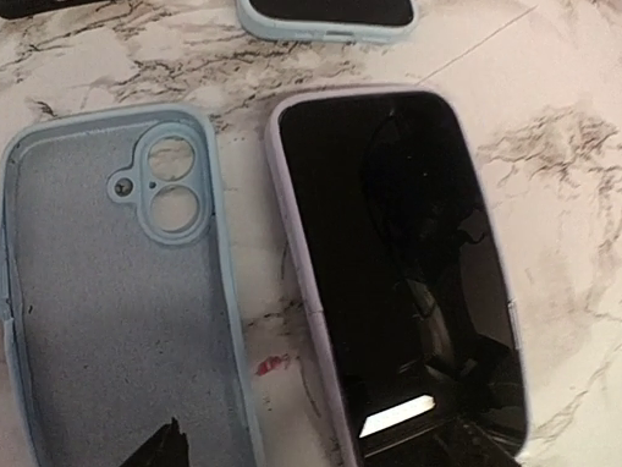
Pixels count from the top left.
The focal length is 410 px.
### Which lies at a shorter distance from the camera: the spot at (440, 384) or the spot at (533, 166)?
the spot at (440, 384)

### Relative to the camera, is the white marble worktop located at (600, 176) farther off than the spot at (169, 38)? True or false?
true

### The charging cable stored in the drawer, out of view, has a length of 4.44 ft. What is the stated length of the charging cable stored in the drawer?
4.44 ft

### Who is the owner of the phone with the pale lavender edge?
The photo does not show who owns the phone, so I cannot tell.

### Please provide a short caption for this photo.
An empty light-blue phone case lies beside a dark-screened phone with a lavender edge on a marble-patterned surface.

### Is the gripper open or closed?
The gripper appears to be open, as its two dark tips are well apart at the bottom of the photo.

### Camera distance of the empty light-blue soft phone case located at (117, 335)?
0.120 metres

